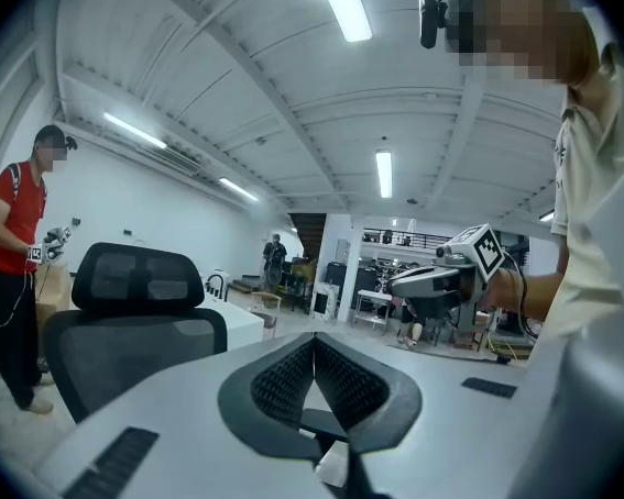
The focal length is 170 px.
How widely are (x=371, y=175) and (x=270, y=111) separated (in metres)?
1.948

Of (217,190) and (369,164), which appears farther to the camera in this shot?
(217,190)

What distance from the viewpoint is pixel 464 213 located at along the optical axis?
305.6 cm

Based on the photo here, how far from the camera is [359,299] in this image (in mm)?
3570

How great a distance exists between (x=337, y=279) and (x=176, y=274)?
152.67 inches

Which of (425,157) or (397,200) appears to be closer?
(425,157)

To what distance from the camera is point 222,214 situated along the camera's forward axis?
4.420 metres

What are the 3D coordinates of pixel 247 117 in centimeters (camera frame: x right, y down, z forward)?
(-87.5, -179.6, 181.5)

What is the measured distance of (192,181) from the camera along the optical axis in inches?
128.45

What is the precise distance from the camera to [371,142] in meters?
1.971

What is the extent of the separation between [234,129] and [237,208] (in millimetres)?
3069

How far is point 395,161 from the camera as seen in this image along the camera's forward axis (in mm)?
2211

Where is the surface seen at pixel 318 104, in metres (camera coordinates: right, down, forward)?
(0.075, -1.648, 1.541)

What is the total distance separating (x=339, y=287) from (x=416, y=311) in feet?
11.965

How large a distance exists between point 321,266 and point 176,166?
13.519 feet

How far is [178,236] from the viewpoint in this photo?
11.144 ft

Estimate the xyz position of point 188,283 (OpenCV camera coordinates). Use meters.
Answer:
(-0.374, 0.102, 0.433)

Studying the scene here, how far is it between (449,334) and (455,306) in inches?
161.53

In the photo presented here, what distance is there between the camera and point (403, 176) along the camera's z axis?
2523mm

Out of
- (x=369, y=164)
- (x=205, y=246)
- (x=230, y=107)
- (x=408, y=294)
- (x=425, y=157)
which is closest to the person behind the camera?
(x=408, y=294)

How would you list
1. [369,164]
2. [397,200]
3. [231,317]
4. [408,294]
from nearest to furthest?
1. [408,294]
2. [231,317]
3. [369,164]
4. [397,200]

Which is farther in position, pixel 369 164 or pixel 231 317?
pixel 369 164

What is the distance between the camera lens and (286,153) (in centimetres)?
256.9
